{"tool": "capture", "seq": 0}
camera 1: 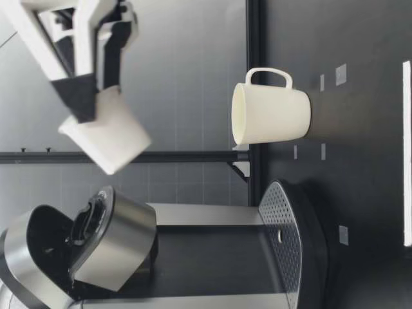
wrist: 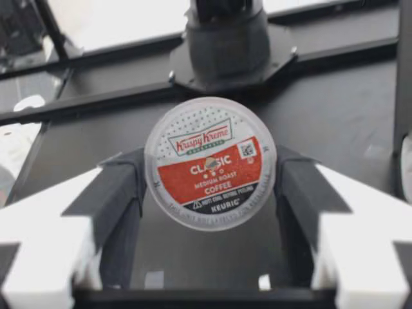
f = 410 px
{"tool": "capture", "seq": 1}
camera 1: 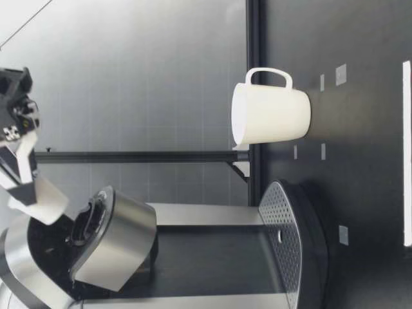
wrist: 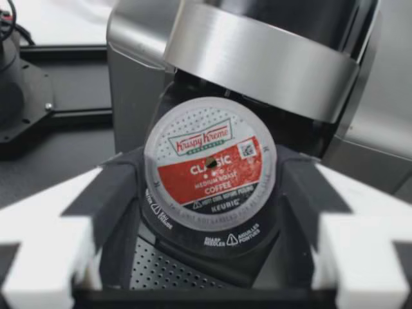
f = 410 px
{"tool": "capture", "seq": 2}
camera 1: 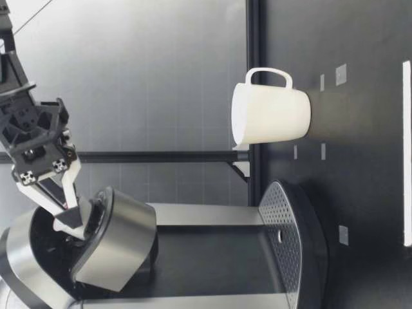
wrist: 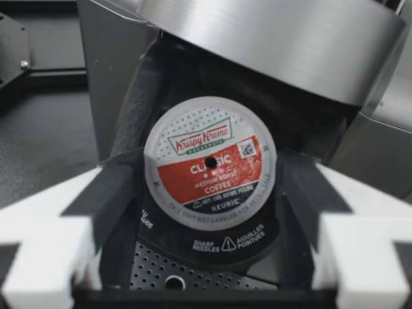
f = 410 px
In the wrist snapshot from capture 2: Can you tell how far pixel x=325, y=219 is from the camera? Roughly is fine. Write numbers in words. Sixty-nine millimetres
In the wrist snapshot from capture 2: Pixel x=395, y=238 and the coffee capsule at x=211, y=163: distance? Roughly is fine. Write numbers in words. Sixty-two millimetres
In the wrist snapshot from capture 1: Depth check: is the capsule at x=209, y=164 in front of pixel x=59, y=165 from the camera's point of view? Yes
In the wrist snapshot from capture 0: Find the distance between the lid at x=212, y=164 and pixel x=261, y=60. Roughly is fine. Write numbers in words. Five hundred fourteen millimetres
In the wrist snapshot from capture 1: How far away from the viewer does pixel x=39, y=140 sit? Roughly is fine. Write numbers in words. Five hundred seventy-three millimetres
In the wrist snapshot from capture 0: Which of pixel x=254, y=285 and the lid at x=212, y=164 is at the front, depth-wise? The lid at x=212, y=164
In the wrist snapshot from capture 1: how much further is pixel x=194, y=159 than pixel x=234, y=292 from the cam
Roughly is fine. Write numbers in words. Fifty-five millimetres
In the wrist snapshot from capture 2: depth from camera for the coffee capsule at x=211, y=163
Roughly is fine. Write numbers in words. One hundred eighteen millimetres
